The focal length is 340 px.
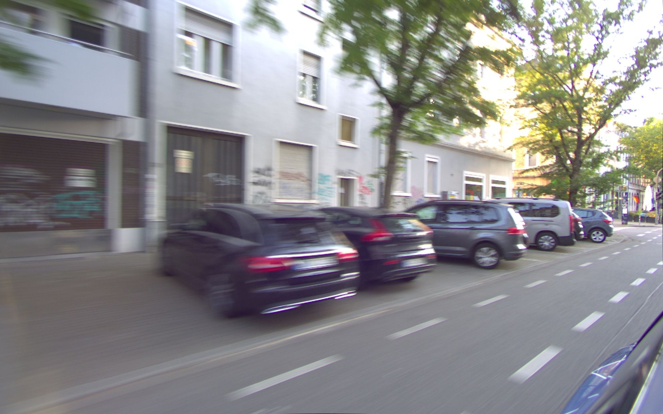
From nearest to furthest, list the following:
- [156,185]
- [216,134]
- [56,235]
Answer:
1. [56,235]
2. [156,185]
3. [216,134]

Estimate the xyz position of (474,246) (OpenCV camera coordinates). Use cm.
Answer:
(375, 105, 872)

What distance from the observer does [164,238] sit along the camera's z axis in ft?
21.3

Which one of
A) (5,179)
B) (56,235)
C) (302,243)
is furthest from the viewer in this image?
(56,235)

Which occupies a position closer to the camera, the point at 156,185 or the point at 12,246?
the point at 12,246

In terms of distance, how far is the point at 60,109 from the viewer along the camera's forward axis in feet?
25.5

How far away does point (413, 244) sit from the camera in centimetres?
594

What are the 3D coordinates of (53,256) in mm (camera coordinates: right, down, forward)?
(-6304, 1185, 7904)

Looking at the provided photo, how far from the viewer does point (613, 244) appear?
1427 cm

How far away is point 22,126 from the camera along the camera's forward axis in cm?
752

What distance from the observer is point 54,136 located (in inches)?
313

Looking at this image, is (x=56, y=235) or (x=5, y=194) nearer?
(x=5, y=194)

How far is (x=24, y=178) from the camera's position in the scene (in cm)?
763

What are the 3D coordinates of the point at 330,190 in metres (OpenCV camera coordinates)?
(0.16, -0.46, 13.35)

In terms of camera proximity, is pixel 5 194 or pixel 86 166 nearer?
pixel 5 194

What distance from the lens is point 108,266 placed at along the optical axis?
7211 mm

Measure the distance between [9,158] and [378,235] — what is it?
26.6ft

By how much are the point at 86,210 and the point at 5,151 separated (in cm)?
191

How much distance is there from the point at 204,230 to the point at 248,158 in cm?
608

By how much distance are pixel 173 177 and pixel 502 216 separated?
28.9 ft

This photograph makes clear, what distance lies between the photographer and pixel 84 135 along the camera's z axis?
8250 mm

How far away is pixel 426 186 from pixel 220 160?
1072 centimetres

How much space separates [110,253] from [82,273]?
6.67 feet
